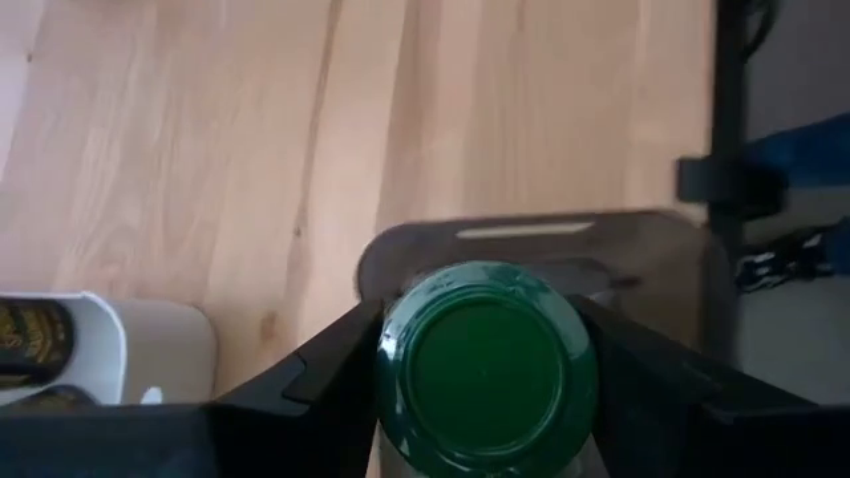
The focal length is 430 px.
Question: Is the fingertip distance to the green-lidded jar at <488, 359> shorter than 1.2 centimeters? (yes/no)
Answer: No.

